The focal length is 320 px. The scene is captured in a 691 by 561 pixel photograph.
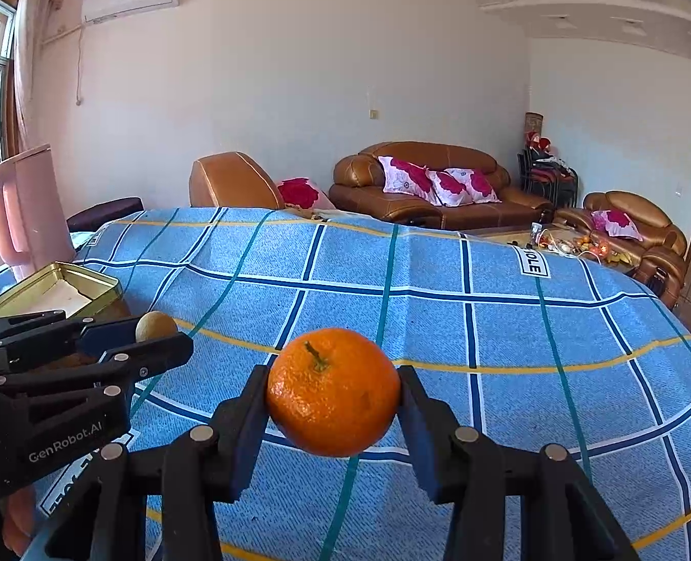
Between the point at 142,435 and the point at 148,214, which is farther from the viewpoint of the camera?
the point at 148,214

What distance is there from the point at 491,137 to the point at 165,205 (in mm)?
3583

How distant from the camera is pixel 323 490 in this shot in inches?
5.61

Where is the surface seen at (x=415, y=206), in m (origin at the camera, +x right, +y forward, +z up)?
(0.488, 2.100, 0.510)

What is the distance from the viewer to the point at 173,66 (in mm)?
1720

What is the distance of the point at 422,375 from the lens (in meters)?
0.220

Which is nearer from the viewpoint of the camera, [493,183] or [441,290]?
[441,290]

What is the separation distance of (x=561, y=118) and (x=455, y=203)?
254.8cm

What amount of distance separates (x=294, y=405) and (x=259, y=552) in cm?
9.7

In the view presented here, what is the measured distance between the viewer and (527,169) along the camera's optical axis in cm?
321.3

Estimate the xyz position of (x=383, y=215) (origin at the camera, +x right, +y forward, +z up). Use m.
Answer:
(0.251, 2.053, 0.432)

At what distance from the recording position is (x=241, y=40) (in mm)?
1856

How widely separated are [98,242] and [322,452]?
503 mm

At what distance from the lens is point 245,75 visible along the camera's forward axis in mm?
2017

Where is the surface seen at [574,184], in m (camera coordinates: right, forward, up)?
(2.794, 2.961, 1.187)

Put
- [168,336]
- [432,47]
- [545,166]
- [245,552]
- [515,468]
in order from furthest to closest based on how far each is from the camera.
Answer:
[545,166], [432,47], [168,336], [245,552], [515,468]

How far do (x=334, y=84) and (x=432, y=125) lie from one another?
1.132 metres

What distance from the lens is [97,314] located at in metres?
0.217

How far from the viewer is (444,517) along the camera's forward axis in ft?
0.413

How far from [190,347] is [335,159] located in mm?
2728

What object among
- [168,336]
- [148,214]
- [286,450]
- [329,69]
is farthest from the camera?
[329,69]

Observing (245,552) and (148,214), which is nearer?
(245,552)

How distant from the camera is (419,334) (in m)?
0.256
